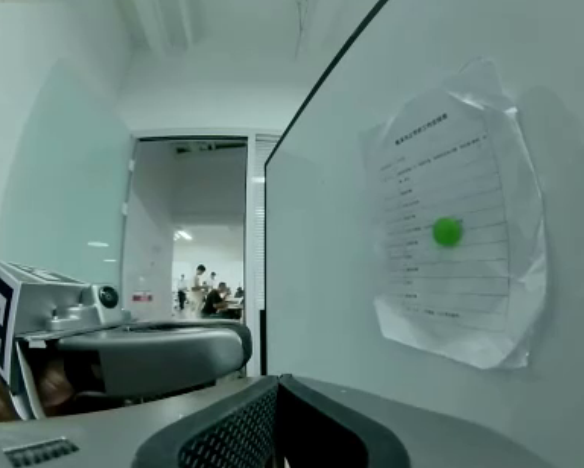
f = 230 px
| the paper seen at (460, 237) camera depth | 21 cm |
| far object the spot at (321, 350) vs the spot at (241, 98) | the spot at (241, 98) |
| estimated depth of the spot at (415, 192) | 26 cm |
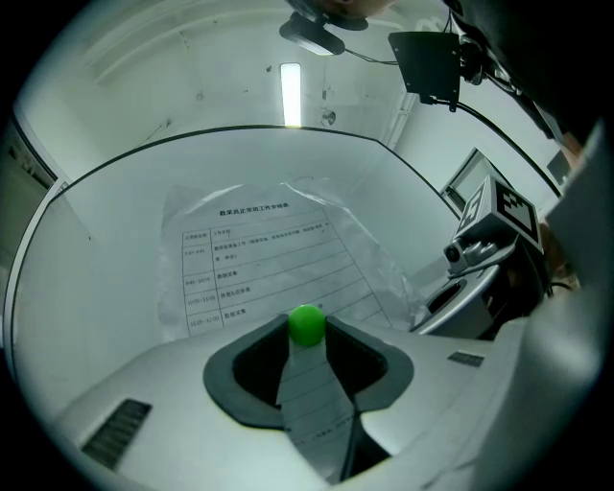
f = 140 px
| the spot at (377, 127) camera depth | 186 cm |
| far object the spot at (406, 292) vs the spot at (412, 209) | the spot at (412, 209) |
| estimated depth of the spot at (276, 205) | 17 cm |
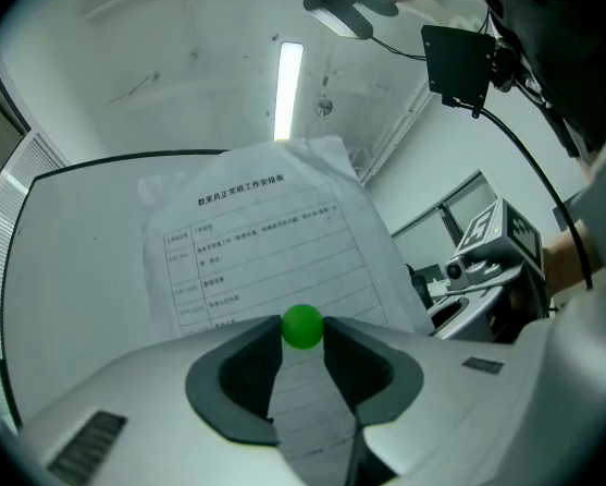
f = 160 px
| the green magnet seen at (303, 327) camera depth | 11 cm |
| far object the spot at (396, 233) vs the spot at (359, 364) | the spot at (396, 233) |
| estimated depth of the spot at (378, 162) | 246 cm |
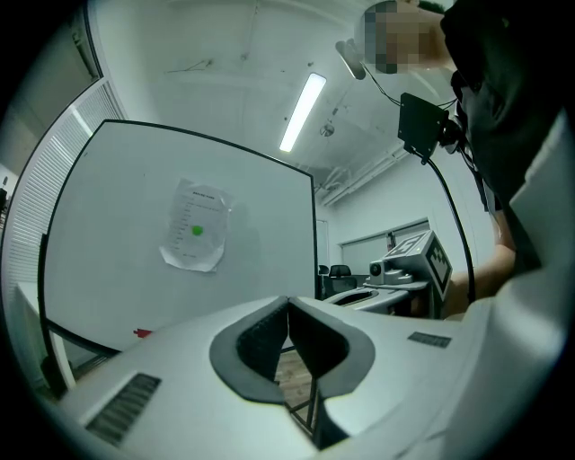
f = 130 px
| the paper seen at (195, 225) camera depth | 39 cm |
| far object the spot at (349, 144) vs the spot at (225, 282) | the spot at (349, 144) |
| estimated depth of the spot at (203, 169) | 44 cm |
